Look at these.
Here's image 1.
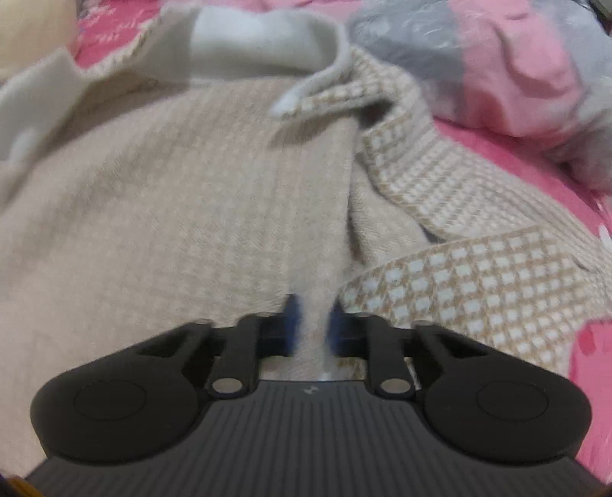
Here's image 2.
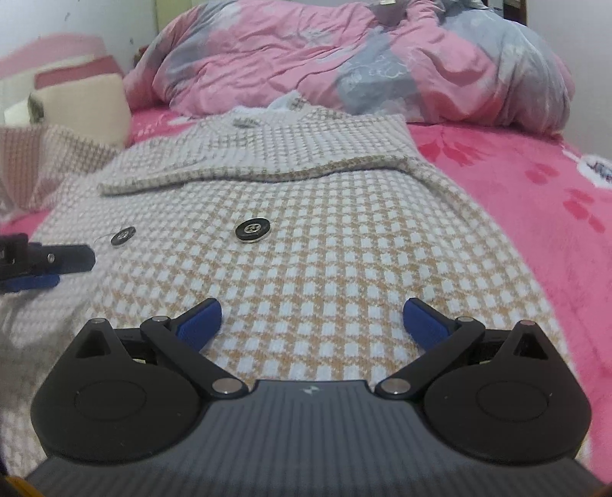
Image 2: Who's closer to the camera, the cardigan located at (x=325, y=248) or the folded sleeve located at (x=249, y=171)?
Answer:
the cardigan
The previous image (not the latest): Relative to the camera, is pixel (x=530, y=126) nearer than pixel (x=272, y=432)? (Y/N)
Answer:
N
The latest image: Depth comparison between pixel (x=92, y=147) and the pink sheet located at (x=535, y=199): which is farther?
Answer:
pixel (x=92, y=147)
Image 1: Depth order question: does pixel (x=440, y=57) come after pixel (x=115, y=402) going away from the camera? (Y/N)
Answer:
Y
